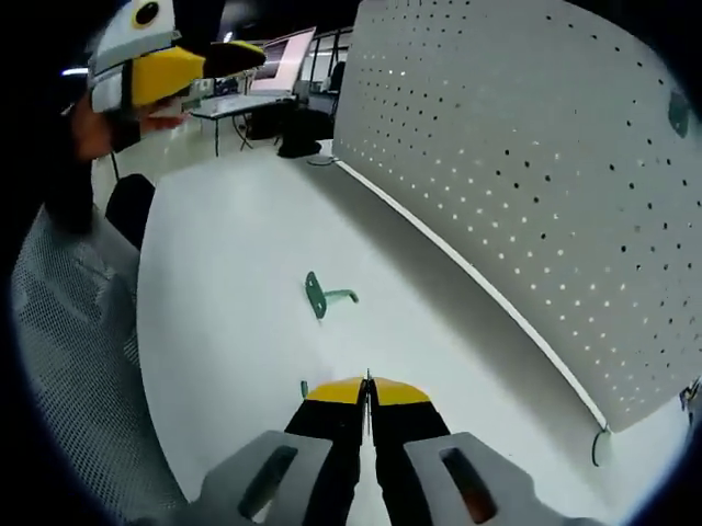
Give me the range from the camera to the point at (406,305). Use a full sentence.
The range from the camera to the point at (406,305) is 224 millimeters.
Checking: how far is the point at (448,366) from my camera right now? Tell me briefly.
The depth of the point at (448,366) is 182 millimeters.
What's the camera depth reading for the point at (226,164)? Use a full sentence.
In this image, the depth of the point at (226,164) is roughly 394 millimeters.
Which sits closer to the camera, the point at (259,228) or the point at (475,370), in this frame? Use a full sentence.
Between the point at (259,228) and the point at (475,370), the lens is nearest to the point at (475,370).
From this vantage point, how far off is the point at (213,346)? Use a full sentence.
Relative to the camera, the point at (213,346) sits at a depth of 155 millimeters.
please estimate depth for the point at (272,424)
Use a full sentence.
The z-distance from the camera to the point at (272,424) is 126 millimeters.
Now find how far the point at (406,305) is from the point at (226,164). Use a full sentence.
The distance of the point at (226,164) from the point at (406,305) is about 454 millimeters.
